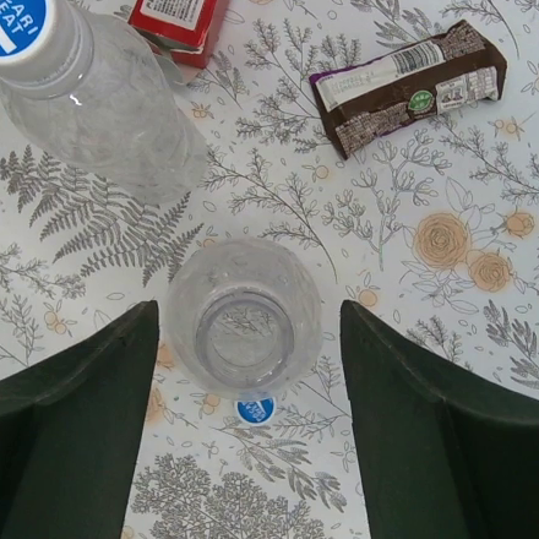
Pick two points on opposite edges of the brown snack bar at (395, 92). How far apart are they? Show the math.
Actual span ≈ 12.6 cm
Opposite edges: (321, 120), (501, 54)
Apparent span = √((501 − 321)² + (120 − 54)²) = 192 px
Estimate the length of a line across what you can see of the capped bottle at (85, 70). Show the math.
Actual span ≈ 5.4 cm
Opposite edges: (39, 147), (117, 19)
Apparent span = √((117 − 39)² + (147 − 19)²) = 150 px
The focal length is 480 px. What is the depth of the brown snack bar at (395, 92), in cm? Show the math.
Distance = focal length × actual span / apparent span = 480 × 12.6 / 192 = 31.5 cm
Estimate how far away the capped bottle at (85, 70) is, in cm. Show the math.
Distance = focal length × actual span / apparent span = 480 × 5.4 / 150 = 17.3 cm
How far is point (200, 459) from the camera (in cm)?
34.2
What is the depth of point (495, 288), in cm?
33.7
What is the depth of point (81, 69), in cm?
14.8
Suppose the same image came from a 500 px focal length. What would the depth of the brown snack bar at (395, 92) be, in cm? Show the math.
Distance = focal length × actual span / apparent span = 500 × 12.6 / 192 = 32.8 cm
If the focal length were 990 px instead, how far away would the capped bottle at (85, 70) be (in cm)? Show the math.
Distance = focal length × actual span / apparent span = 990 × 5.4 / 150 = 35.6 cm
